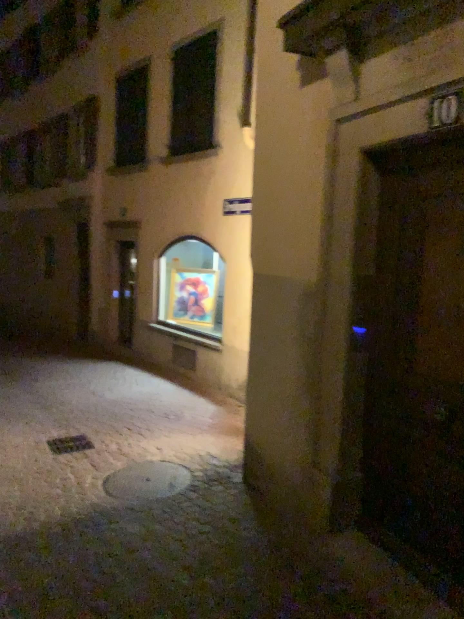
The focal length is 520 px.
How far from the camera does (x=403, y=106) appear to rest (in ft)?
8.69

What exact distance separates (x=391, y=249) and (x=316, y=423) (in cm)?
119

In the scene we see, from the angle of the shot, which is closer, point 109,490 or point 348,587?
point 348,587

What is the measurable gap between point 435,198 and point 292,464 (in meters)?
2.00

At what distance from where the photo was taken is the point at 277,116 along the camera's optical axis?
378 cm

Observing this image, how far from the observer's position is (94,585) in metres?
2.77

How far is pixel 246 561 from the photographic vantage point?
301 cm

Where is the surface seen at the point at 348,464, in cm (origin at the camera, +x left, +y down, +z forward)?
(-72, 99, 319)

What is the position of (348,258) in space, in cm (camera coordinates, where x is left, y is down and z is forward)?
(-68, -26, 303)

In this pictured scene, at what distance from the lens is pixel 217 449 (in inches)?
193

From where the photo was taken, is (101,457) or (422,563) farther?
(101,457)

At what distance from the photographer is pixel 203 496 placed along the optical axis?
3.90 metres

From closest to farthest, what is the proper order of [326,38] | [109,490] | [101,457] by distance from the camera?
[326,38], [109,490], [101,457]

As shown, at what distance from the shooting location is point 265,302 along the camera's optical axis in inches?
152

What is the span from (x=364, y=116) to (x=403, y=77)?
1.02 ft

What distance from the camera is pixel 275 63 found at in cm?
381

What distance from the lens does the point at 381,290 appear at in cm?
301

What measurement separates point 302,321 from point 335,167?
1.01 metres

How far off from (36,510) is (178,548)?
1.15 m

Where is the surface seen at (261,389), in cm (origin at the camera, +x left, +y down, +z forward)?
(-23, 66, 399)

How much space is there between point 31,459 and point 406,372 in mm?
3361

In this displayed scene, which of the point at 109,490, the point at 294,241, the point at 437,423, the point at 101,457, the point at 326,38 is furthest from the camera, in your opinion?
the point at 101,457
